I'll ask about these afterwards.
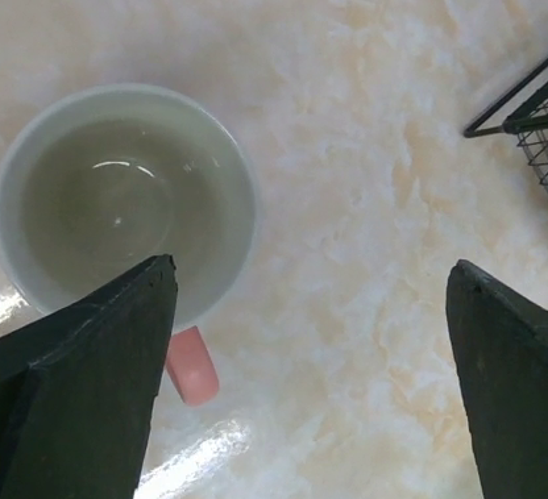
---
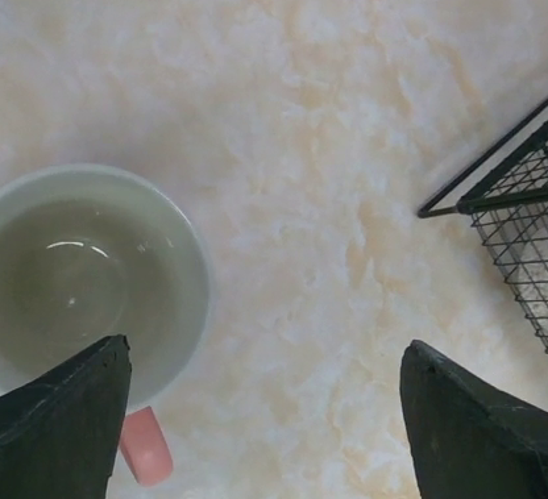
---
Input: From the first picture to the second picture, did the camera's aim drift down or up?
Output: up
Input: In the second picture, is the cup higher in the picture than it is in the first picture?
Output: no
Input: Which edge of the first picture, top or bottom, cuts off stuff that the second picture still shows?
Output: top
